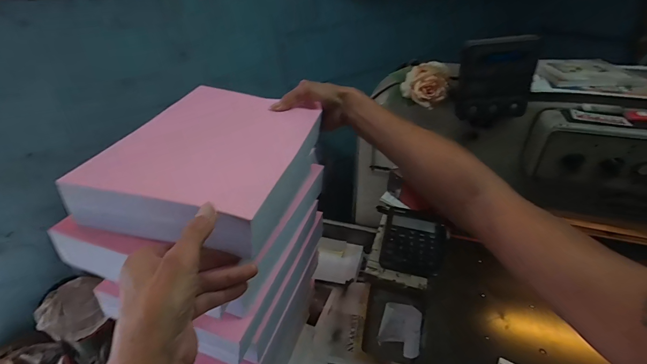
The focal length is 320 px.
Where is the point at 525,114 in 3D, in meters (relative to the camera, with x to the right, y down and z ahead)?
(0.401, -0.134, 0.639)

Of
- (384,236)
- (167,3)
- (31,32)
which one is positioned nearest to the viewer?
(384,236)

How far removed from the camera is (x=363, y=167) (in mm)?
878

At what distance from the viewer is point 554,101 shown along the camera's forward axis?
0.627 m

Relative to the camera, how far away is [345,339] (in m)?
0.762

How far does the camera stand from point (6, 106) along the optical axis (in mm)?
869

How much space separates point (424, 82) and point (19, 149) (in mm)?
1126

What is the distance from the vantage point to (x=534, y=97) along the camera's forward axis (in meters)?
0.629

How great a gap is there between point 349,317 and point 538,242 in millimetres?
606

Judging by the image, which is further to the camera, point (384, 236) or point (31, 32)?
point (31, 32)

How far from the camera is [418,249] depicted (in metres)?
0.580

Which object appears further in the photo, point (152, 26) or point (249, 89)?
point (249, 89)

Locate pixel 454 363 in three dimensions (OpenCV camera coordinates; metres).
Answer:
(0.323, 0.446, 0.792)

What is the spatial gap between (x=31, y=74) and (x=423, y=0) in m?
1.389

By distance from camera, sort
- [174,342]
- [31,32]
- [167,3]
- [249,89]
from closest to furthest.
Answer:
[174,342] → [31,32] → [167,3] → [249,89]

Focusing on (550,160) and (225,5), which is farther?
(225,5)

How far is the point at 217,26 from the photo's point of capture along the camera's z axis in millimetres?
1061

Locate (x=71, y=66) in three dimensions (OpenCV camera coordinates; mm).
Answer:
(-717, -328, 917)

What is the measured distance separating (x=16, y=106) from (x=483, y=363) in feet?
4.572

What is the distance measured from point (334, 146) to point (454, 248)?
749 millimetres

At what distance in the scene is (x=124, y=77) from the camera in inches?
39.70

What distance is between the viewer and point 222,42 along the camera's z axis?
1.086 meters

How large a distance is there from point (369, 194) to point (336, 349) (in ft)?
1.321
